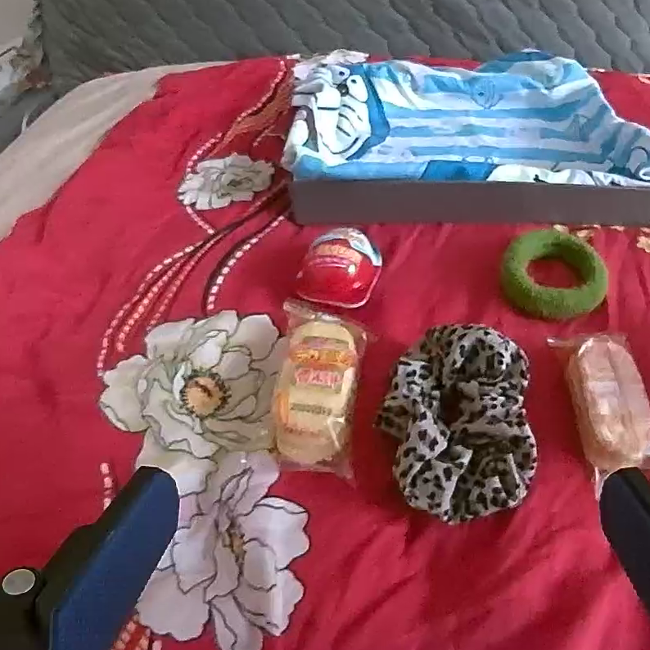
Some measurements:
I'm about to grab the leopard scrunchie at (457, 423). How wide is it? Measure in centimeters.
7.0 cm

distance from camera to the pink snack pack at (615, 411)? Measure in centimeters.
23.9 cm

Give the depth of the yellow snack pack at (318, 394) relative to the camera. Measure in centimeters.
24.7 cm

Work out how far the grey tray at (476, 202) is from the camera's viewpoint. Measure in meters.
0.372 m

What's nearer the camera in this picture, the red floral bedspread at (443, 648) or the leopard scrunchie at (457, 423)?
the red floral bedspread

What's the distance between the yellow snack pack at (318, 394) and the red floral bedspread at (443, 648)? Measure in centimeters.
13.4 cm

